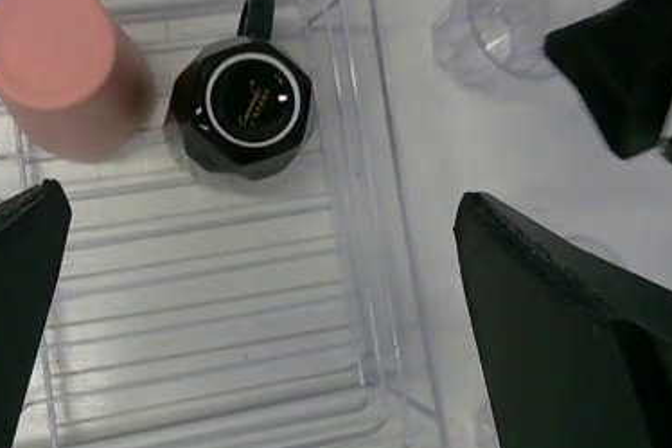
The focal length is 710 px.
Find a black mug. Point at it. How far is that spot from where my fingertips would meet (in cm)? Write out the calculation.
Where the fingertips would meet: pixel (260, 203), depth: about 14.9 cm
Black mug: pixel (241, 110), depth: about 34.7 cm
Ahead = object depth - fingertip depth = 34.7 - 14.9 = 19.8 cm
Right of the fingertips: about -1.7 cm
Down from the fingertips: about -2.2 cm
Total distance = sqrt(ahead^2 + right^2 + down^2) = sqrt(19.8^2 + (-1.7)^2 + (-2.2)^2) = 20.0 cm
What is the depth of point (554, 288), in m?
0.095
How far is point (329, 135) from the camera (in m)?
0.488
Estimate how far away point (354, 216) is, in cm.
48.5
